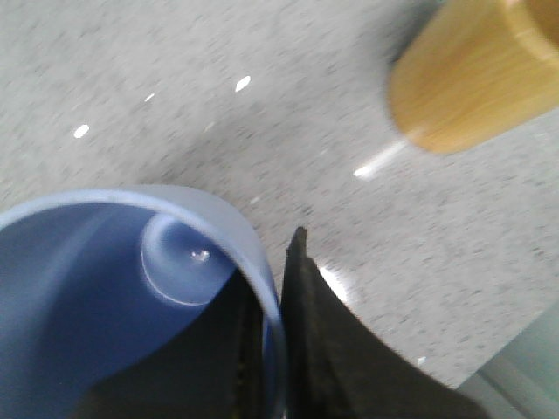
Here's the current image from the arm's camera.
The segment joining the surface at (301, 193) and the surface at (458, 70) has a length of 12.2 centimeters.
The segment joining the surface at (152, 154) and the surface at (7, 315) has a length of 17.7 centimeters.
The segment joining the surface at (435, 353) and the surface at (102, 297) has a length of 21.5 centimeters.
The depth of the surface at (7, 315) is 11.3 centimeters.
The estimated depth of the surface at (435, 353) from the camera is 27.6 centimeters.
